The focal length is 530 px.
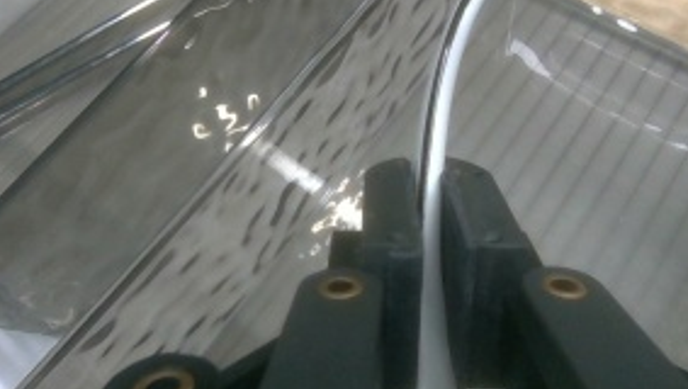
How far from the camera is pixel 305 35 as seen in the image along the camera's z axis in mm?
227

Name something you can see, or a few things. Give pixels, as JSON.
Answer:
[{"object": "white plastic utensil", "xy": [450, 81]}]

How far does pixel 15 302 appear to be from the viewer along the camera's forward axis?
177mm

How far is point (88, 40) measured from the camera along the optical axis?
0.265 m

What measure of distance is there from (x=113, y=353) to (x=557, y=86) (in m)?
0.196

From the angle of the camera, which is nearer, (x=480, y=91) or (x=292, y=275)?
(x=292, y=275)

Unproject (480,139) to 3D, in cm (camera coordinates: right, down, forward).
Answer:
(5.8, -2.3, 22.0)

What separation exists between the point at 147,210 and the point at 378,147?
0.312 ft

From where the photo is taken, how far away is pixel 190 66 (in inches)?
7.06

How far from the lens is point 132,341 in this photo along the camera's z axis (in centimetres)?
15.4

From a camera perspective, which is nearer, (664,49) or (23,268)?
(23,268)

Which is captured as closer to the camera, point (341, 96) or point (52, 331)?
point (341, 96)

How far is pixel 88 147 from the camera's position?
16.4cm

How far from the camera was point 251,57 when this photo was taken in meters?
0.204

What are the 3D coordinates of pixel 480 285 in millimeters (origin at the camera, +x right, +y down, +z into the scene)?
(19, 13, 74)

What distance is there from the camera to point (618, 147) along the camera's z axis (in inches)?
8.33

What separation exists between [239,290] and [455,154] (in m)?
0.102

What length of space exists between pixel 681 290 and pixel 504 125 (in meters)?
0.092
